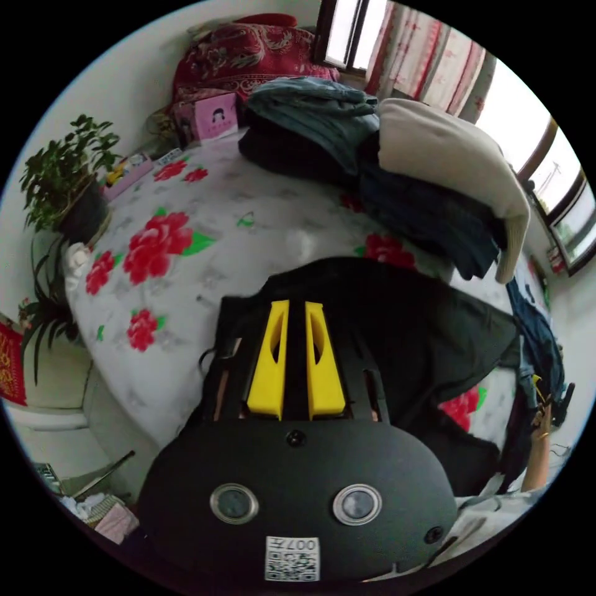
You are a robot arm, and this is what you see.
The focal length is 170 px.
Input: Which is the more faraway one, pixel [259, 207] or pixel [439, 211]?
Output: That's pixel [259, 207].
Input: Could you check if pixel [239, 241] is closer to the camera than 0.2 meters?
Output: No
Input: camera to pixel [418, 266] distance pls
Output: Looks like 0.360 meters.
